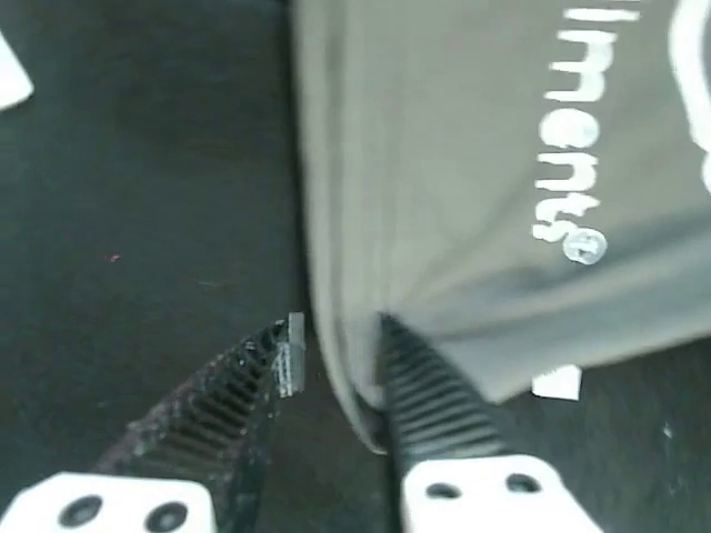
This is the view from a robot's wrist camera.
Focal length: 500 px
Is the camera more than 5 centimeters away from pixel x=199, y=448? Write 1 for yes and 0 for no. 1
Estimate how far from the lens pixel x=419, y=26 is. Report lengths in centimeters. Digits only. 15.4
Length of the straight line joining pixel x=497, y=257 and pixel x=192, y=472, in centimeters? Digits only. 11.7
Can you tell how far pixel x=542, y=243 is from the camera, in centimeters? Digits only. 16.2
What is the true 3D distance from pixel x=419, y=26 to pixel x=599, y=400, in centimeters? Digits only. 14.1
i need the depth for pixel x=497, y=257
Report lengths in centimeters. Digits only. 16.3
Please determine whether pixel x=192, y=472 is closer to the camera than pixel x=316, y=393. Write 1 for yes and 0 for no. 1
Find out if pixel x=599, y=400 is farther than 40 centimeters from the camera
Write 1 for yes and 0 for no. 0
